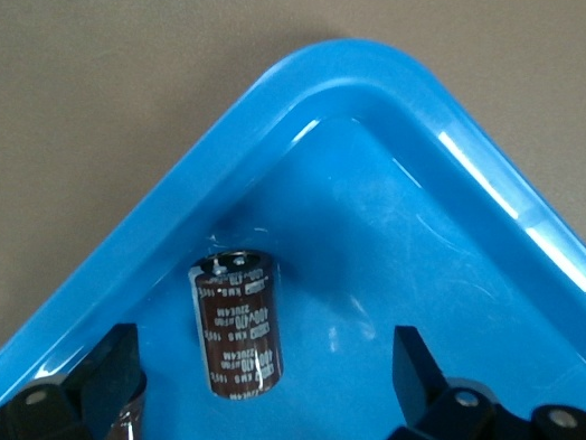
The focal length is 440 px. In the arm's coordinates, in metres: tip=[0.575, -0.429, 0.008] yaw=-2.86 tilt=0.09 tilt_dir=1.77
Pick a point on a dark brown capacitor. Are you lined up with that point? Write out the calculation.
Dark brown capacitor: at (235, 327)
Going straight down, the gripper lands at: (266, 349)
Offset right in the picture ~ -0.008 m
Offset up in the picture ~ 0.018 m
Picture right, in the arm's axes = (cos(yaw), sin(yaw)) = (cos(-2.86), sin(-2.86)) = (-0.961, -0.278)
Picture up, in the arm's axes = (-sin(yaw), cos(yaw)) = (0.278, -0.961)
Move = offset right * picture right + offset up * picture up = -0.008 * (-0.961, -0.278) + 0.018 * (0.278, -0.961) = (0.013, -0.015) m
New position = tip + move = (0.575, -0.429) + (0.013, -0.015) = (0.588, -0.444) m
Length of the move = sqrt(0.013**2 + (-0.015)**2) = 0.01985 m
Lined up (within 0.02 m)? 0.01985 < 0.02, so yes
